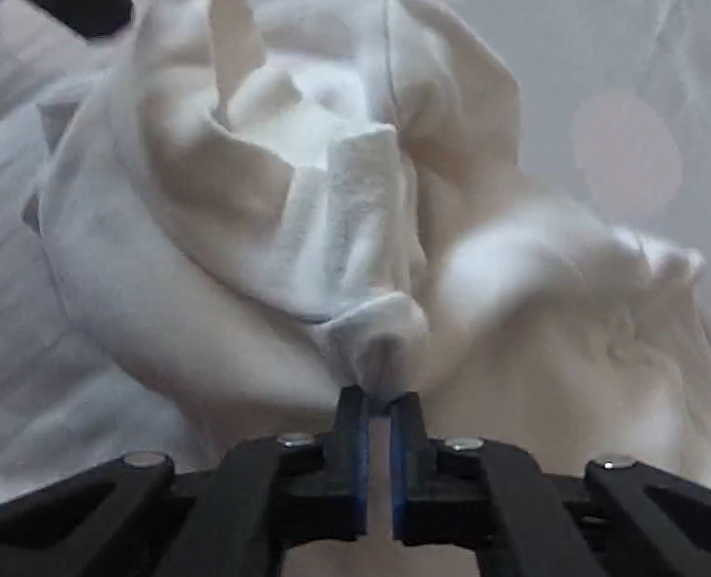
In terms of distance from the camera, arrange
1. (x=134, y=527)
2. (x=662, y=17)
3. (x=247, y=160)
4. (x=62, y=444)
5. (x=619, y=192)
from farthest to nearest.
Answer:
(x=662, y=17) > (x=619, y=192) > (x=62, y=444) > (x=247, y=160) > (x=134, y=527)

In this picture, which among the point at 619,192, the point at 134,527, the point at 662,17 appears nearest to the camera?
the point at 134,527

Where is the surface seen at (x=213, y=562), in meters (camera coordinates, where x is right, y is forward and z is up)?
(-0.015, 0.067, -0.028)

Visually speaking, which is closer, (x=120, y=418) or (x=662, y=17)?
(x=120, y=418)

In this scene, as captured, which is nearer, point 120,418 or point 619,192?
point 120,418

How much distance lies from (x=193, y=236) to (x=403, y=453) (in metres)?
0.076

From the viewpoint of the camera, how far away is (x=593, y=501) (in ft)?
0.278

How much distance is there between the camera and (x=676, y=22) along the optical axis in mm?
395

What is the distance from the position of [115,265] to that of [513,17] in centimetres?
28.1

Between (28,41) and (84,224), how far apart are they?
0.174 metres

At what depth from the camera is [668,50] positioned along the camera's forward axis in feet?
1.266

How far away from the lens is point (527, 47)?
13.81 inches

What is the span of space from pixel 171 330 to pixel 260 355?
0.022 metres

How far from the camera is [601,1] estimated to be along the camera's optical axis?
37.9cm

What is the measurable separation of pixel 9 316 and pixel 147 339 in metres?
0.136

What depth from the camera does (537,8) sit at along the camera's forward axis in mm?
360

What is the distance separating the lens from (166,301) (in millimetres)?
156

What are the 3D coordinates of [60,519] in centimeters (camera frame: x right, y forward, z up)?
(-3.7, 7.8, -2.9)

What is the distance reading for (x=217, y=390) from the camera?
0.152 metres

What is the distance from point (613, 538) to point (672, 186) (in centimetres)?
32.7

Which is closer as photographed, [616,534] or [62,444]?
[616,534]

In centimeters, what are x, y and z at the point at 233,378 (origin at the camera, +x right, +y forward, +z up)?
(-2.7, 15.1, -2.0)

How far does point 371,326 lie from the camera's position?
0.136m
